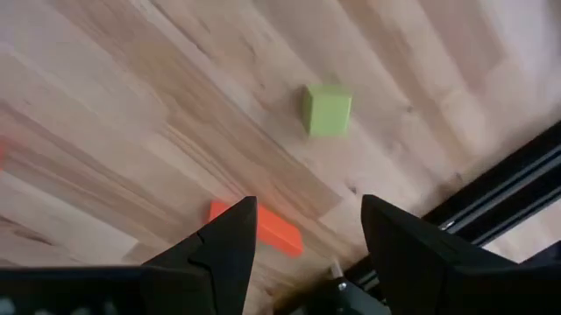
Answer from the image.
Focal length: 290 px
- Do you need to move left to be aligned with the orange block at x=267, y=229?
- Yes
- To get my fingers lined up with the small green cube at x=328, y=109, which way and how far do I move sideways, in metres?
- About 0.019 metres right, I think.
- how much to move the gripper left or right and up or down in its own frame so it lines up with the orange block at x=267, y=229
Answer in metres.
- It's 0.027 metres left and 0.091 metres down.
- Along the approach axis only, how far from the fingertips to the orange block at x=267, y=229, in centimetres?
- Estimated 11.6 centimetres.
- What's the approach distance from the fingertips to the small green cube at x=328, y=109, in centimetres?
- The small green cube at x=328, y=109 is 10.4 centimetres ahead.
